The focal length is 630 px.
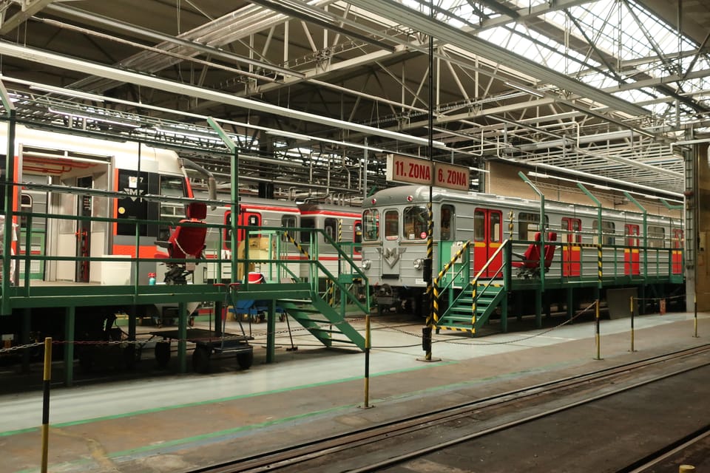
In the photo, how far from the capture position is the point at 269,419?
705 centimetres

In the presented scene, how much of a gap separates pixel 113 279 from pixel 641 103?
1382cm

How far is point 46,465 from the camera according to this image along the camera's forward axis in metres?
5.01

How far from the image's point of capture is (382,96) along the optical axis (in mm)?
23000

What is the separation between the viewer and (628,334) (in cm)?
1530

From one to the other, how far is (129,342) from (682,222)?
23.1 meters

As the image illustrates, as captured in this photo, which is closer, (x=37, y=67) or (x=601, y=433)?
(x=601, y=433)

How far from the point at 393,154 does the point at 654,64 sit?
10572 mm

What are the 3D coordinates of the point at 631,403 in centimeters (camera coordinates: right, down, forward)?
(353, 214, 803)

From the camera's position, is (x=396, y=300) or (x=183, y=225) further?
(x=396, y=300)

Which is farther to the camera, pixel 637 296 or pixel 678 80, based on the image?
pixel 637 296

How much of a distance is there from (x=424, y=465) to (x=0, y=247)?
6.24 meters

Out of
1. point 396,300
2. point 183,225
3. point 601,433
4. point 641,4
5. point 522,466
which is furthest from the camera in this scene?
point 396,300

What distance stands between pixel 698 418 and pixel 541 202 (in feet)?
32.7

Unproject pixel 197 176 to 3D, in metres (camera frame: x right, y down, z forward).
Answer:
(-4.39, -1.68, 17.47)

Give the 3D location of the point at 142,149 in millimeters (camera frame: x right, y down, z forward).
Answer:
(-3740, -1528, 11047)

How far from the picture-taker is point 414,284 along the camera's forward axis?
55.1 feet

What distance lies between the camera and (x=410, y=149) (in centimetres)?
2756

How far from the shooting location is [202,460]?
219 inches

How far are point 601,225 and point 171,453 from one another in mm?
18036

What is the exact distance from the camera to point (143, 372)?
9.96 m

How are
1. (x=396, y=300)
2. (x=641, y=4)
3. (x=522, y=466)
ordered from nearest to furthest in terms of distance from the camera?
(x=522, y=466) < (x=641, y=4) < (x=396, y=300)

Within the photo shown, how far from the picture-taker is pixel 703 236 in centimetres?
2183
